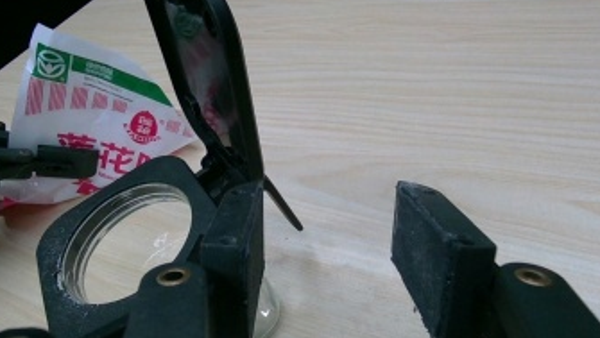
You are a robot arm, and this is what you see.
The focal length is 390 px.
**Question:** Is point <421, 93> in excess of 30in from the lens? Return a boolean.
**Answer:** False

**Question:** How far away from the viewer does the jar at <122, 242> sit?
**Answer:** Around 10.4in

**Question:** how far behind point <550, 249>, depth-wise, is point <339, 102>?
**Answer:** Around 4.6in

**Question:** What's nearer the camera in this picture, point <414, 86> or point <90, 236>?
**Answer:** Point <90, 236>

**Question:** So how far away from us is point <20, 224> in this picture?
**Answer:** Around 11.8in

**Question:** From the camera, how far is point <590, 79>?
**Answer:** Around 10.5in

